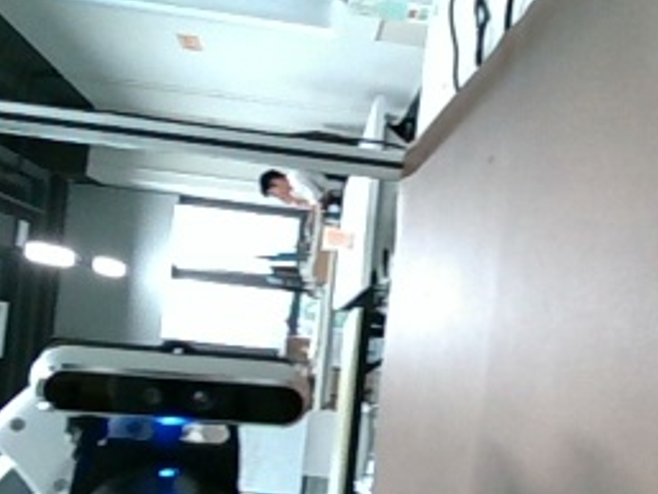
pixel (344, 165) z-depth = 141.5cm
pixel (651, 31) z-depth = 43.2cm
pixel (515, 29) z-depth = 75.9cm
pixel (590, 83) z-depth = 52.5cm
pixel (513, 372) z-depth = 62.2cm
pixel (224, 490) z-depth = 43.9cm
